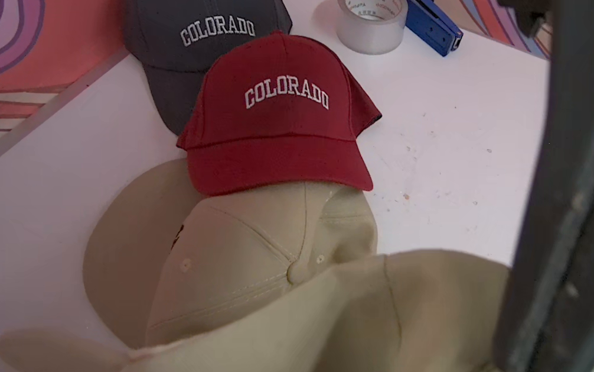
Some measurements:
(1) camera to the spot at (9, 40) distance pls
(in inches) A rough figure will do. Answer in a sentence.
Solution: The spot at (9, 40) appears at a camera distance of 19 inches.
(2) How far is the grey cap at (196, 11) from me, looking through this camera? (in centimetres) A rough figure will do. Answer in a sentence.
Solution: From the lens, the grey cap at (196, 11) is about 46 centimetres away.
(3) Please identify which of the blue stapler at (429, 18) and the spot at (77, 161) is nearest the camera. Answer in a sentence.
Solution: Looking at the blue stapler at (429, 18) and the spot at (77, 161), what sits nearer the lens is the spot at (77, 161).
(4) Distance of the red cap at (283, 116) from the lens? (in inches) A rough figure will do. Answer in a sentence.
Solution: The distance between the lens and the red cap at (283, 116) is 15 inches.
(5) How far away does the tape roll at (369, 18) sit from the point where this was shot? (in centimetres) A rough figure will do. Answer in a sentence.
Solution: Seen from the camera, the tape roll at (369, 18) lies at a depth of 55 centimetres.
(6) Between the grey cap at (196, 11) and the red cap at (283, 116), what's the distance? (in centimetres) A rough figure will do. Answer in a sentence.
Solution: The grey cap at (196, 11) and the red cap at (283, 116) are 17 centimetres apart.
